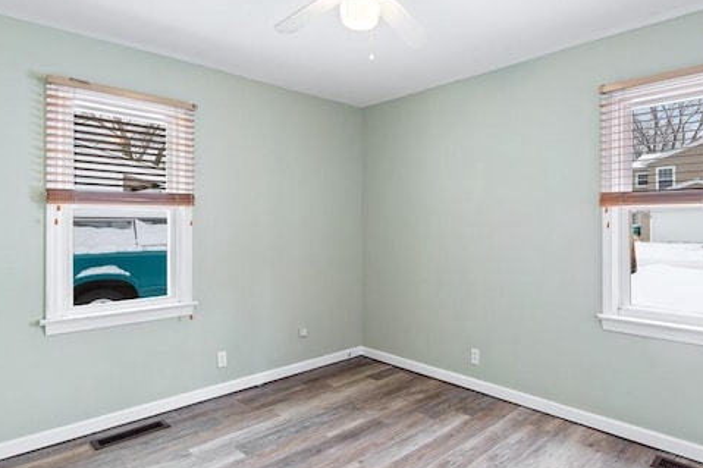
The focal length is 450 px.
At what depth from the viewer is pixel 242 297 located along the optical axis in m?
3.81

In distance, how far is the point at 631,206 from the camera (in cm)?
282

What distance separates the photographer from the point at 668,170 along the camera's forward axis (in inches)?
105

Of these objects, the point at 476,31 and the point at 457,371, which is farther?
the point at 457,371

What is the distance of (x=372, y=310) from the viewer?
4628 millimetres

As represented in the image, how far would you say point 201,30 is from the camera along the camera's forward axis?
115 inches

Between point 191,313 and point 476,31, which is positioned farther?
point 191,313

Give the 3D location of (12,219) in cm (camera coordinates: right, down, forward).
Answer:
(-201, -9, 275)

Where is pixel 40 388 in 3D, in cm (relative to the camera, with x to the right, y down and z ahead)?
(-191, 95, 286)

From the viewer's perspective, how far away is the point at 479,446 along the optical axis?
2810 mm

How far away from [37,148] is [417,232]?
9.58 feet

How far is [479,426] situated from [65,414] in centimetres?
270

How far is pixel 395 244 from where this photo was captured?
4.36m

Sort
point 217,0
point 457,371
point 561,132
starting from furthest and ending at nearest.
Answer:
1. point 457,371
2. point 561,132
3. point 217,0

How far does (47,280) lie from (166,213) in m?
0.88

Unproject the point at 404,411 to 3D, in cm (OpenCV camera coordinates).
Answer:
(40, 131, 334)

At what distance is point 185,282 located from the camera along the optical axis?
11.4 feet

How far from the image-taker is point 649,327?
2.72m

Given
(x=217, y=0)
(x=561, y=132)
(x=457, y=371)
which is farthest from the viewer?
(x=457, y=371)

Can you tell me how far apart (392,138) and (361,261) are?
51.8 inches

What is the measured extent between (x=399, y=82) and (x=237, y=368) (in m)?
2.80

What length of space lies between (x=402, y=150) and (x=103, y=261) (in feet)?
8.72

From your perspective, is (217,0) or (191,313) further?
(191,313)
